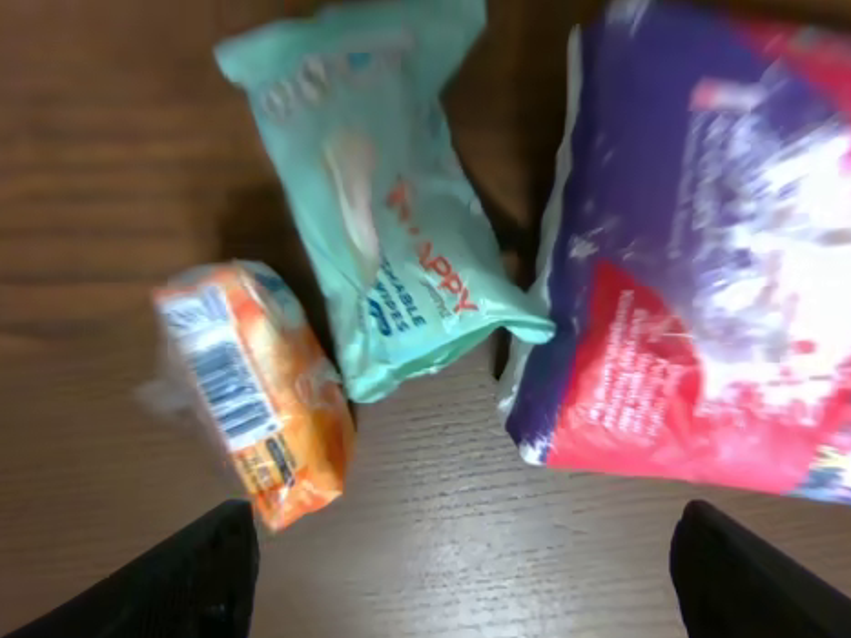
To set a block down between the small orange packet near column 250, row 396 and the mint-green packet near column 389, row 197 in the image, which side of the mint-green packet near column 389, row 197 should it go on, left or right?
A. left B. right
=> A
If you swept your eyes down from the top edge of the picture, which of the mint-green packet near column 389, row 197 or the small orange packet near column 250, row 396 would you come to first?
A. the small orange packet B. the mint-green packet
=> B
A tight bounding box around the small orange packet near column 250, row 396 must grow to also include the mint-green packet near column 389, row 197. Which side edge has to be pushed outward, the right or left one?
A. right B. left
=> A
